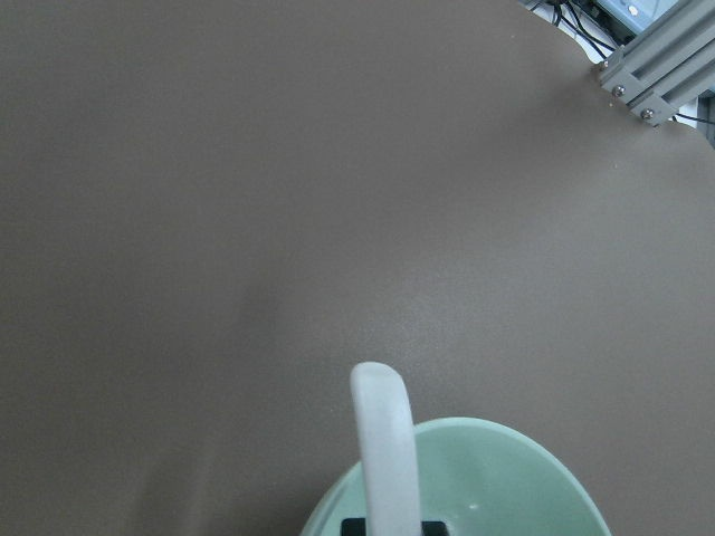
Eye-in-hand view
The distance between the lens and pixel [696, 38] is 14.8 in.
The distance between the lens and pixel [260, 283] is 9.3 in.
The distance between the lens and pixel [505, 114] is 14.3 in.
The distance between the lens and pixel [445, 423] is 7.1 in.
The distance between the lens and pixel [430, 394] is 9.9 in.
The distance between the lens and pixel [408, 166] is 11.9 in.
